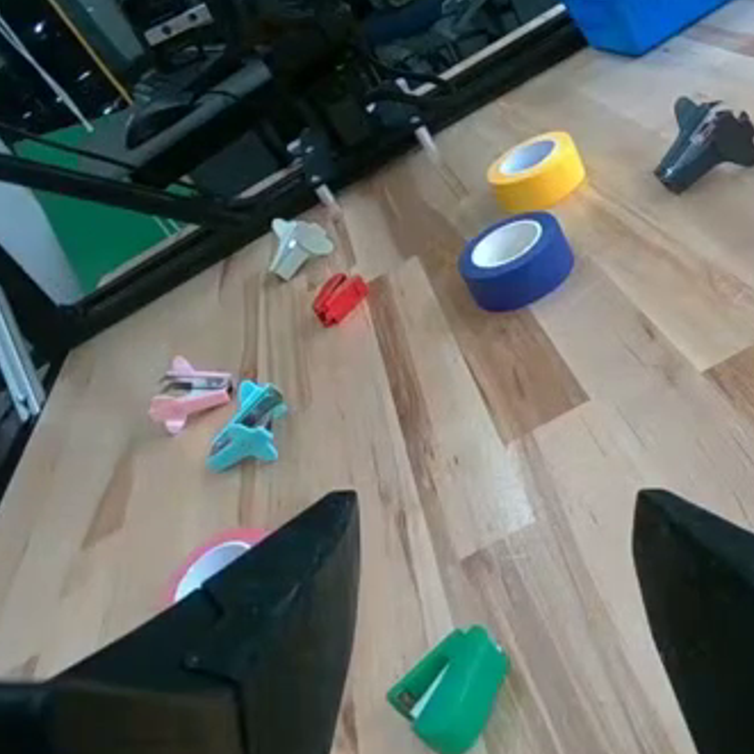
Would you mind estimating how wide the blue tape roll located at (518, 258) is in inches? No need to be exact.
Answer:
The blue tape roll located at (518, 258): about 2 inches.
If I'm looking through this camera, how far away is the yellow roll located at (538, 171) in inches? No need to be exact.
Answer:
19 inches or so.
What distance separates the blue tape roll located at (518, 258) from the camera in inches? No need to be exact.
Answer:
Around 16 inches.
